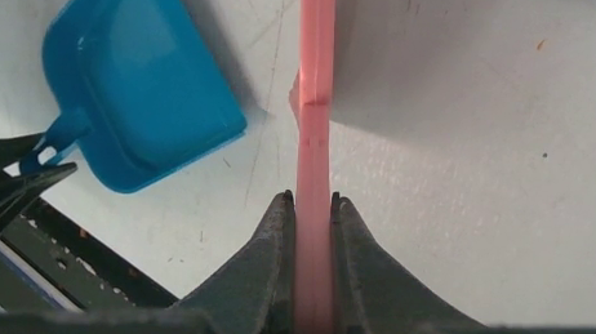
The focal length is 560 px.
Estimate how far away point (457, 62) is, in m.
0.238
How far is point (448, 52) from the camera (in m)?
0.239
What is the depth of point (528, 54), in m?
0.221
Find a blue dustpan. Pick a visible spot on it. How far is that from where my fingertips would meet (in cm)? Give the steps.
Where the fingertips would meet: pixel (314, 206), depth ~ 14.9 cm
Blue dustpan: pixel (150, 111), depth ~ 34.7 cm
Ahead = object depth - fingertip depth = 34.7 - 14.9 = 19.8 cm
Right of the fingertips ~ -10.5 cm
Down from the fingertips ~ -3.7 cm
Straight-line distance = sqrt(ahead**2 + right**2 + down**2) = sqrt(19.8**2 + (-10.5)**2 + (-3.7)**2) = 22.7 cm
